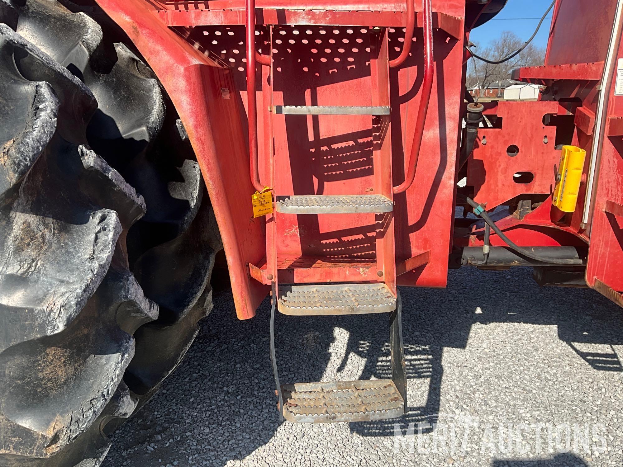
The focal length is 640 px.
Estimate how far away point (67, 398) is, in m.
1.682
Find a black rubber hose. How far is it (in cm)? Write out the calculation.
Position in the image: (511, 243)
Opposite edges: (465, 197), (576, 264)
Size in pixels = sqrt((576 - 465)**2 + (264 - 197)**2) = 130 px
Real size ~ 49.3 cm
Depth = focal length * real size / size in pixels = 640 * 49.3 / 130 = 242.7 cm
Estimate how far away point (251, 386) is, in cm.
250.5
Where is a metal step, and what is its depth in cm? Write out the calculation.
Position in the image: (342, 401)
Opposite edges: (283, 403), (403, 400)
Size in pixels = sqrt((403 - 283)**2 + (403 - 400)**2) = 120 px
Real size ~ 37.2 cm
Depth = focal length * real size / size in pixels = 640 * 37.2 / 120 = 198.4 cm
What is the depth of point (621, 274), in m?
2.318
